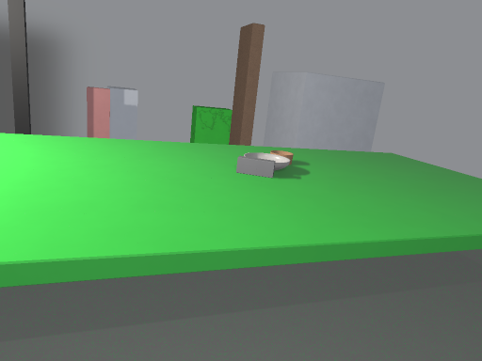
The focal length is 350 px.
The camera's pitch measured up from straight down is 75 deg.
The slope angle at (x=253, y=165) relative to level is 90 deg.
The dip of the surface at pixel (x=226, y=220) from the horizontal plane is 0 deg.
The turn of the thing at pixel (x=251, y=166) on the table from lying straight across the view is 11 deg.
